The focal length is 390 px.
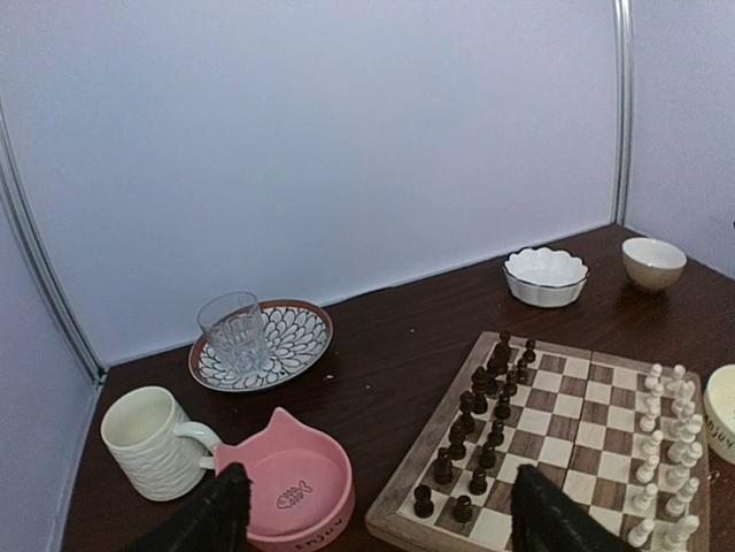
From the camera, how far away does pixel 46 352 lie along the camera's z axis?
0.437 m

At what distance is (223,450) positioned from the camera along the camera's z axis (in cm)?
32.3

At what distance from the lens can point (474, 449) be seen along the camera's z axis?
0.328 m

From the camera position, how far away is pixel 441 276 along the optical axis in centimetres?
68.1

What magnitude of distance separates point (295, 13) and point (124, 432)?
1.942 ft

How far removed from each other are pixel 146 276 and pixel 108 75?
0.320 m

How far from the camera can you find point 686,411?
26.8 centimetres

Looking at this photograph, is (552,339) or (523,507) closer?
(523,507)

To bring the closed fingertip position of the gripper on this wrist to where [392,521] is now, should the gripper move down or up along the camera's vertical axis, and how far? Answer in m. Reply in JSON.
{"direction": "down", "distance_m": 0.136}

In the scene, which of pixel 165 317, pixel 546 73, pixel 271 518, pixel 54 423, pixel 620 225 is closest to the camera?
pixel 271 518

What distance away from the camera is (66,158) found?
42.8 centimetres

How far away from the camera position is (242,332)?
46.1cm

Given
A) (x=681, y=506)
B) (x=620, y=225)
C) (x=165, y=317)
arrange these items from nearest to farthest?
(x=681, y=506) < (x=165, y=317) < (x=620, y=225)

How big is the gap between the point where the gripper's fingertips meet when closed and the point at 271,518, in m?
0.276

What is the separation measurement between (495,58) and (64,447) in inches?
36.93

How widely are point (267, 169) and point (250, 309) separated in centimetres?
22.1

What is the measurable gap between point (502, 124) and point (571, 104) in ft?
0.632

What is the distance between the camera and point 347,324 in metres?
0.585

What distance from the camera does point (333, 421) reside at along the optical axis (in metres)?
0.415

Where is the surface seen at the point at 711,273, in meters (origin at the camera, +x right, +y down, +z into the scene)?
(0.644, -0.028, 0.556)

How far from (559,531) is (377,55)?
2.045 feet

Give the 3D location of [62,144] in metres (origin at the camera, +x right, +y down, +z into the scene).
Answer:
(-0.470, -0.213, 0.417)

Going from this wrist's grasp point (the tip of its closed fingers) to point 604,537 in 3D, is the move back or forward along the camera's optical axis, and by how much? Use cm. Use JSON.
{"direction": "back", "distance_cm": 3.8}

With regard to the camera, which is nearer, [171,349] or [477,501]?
[477,501]

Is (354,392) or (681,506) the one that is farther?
(354,392)

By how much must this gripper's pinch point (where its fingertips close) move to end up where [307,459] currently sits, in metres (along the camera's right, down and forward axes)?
(-0.072, 0.119, 0.265)

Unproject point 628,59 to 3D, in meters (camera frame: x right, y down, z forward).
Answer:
(0.572, -0.520, 0.649)
